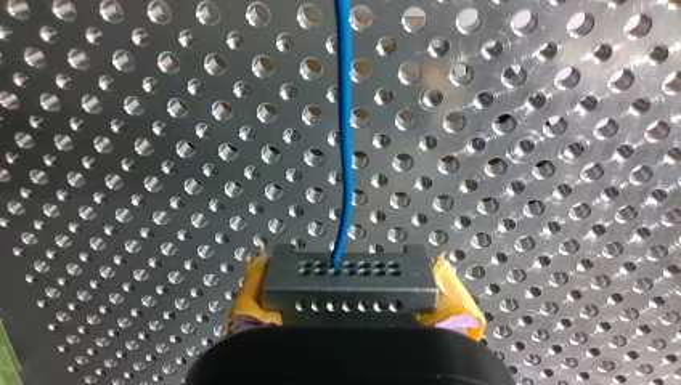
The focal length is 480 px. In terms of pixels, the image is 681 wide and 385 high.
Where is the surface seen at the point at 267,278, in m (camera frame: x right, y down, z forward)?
(-0.018, 0.018, 0.117)

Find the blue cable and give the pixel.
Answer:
[344,121]

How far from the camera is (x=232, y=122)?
21.4 centimetres

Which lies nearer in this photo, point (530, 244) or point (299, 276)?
point (299, 276)

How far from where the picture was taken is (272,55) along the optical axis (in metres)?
0.20

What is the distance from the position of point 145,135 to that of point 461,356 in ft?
0.63

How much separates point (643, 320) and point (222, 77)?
238 millimetres

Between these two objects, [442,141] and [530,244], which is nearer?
[442,141]

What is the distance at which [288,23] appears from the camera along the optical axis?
0.619ft

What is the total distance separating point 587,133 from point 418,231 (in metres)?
0.08

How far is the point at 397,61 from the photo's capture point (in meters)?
0.19

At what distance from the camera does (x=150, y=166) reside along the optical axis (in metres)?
0.23

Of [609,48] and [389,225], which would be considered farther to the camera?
[389,225]

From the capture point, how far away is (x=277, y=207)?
0.24 m

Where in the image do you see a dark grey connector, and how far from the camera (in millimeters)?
[347,270], 120 millimeters

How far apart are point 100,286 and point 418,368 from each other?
0.854 feet

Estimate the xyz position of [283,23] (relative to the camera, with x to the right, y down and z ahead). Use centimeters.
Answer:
(-2.3, -7.1, 18.9)

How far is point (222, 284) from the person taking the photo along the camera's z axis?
0.884 feet

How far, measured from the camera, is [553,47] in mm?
184
